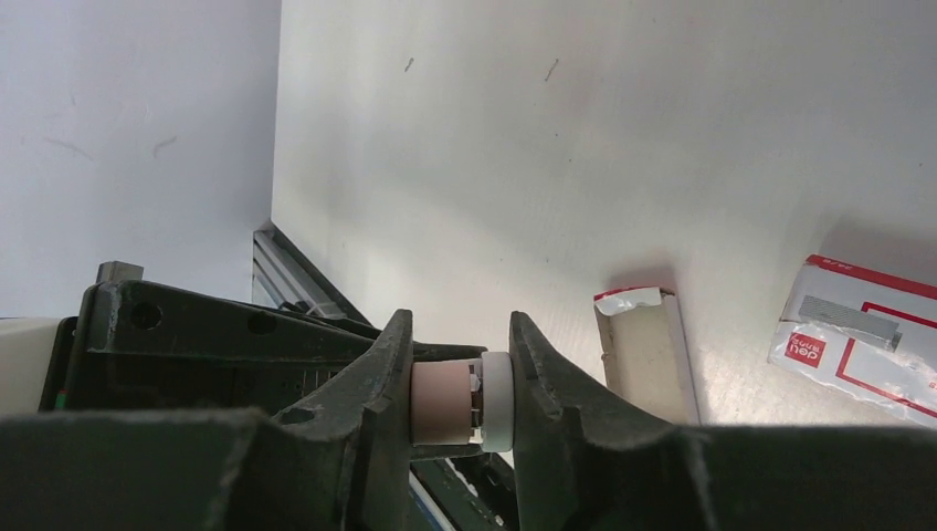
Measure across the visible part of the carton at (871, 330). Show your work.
True span ~ 3.9 cm
Edges: (851, 393), (890, 275)
Apparent span = sqrt((890 - 851)**2 + (393 - 275)**2) = 124 px
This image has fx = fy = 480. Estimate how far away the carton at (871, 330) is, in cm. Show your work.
Depth = focal length * true span / apparent span = 480 * 3.9 / 124 = 15.1 cm
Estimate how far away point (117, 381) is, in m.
0.140
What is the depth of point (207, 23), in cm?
57.6
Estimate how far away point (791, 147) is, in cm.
16.7
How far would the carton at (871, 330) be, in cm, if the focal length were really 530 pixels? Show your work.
Depth = focal length * true span / apparent span = 530 * 3.9 / 124 = 16.7 cm
